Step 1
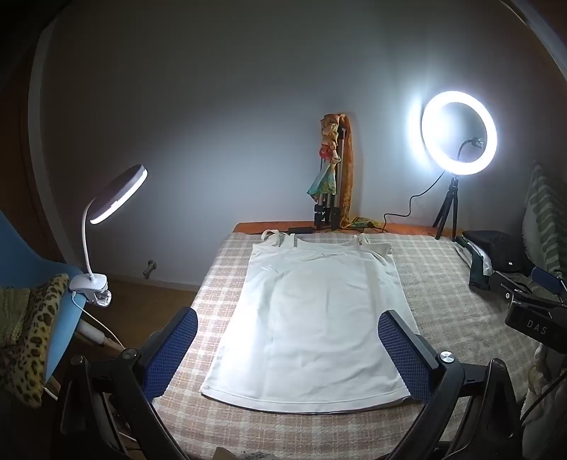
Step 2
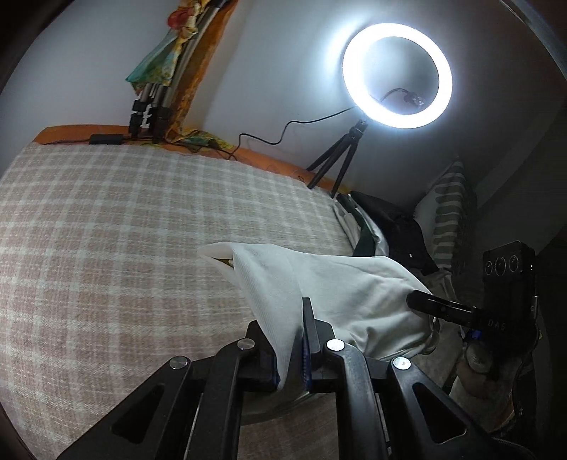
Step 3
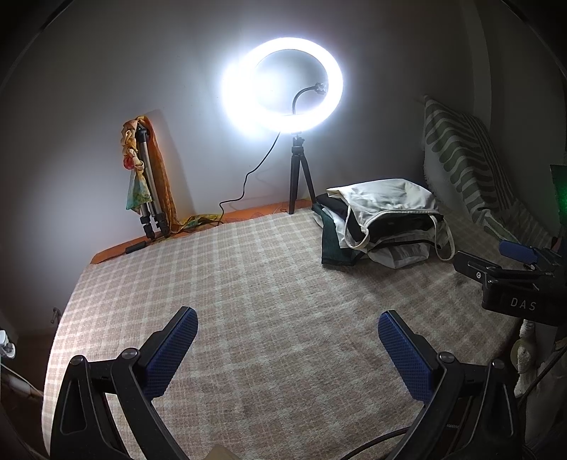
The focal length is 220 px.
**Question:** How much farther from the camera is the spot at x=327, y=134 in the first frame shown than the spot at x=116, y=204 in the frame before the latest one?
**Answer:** 276 millimetres

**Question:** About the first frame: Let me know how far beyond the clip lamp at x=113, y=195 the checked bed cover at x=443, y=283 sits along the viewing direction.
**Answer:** 229 millimetres

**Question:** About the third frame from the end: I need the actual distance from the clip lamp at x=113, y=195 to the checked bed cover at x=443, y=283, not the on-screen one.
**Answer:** 634 millimetres

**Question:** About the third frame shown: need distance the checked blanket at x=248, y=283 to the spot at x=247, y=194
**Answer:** 327 millimetres

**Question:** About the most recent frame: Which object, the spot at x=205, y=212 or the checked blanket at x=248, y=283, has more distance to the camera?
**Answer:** The spot at x=205, y=212

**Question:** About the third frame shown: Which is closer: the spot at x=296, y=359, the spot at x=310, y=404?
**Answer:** The spot at x=310, y=404

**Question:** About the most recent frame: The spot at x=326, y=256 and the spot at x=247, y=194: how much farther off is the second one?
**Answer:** 228 millimetres

